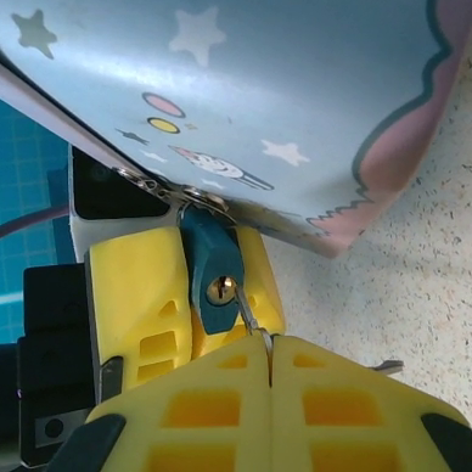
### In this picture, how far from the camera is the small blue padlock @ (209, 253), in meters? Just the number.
0.114

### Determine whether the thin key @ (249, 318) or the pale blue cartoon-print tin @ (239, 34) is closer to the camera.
pale blue cartoon-print tin

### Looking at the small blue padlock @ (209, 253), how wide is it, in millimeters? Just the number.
14

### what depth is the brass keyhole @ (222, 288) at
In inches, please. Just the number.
4.7

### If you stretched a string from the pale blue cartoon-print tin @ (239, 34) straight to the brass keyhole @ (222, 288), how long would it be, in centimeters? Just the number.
7.5

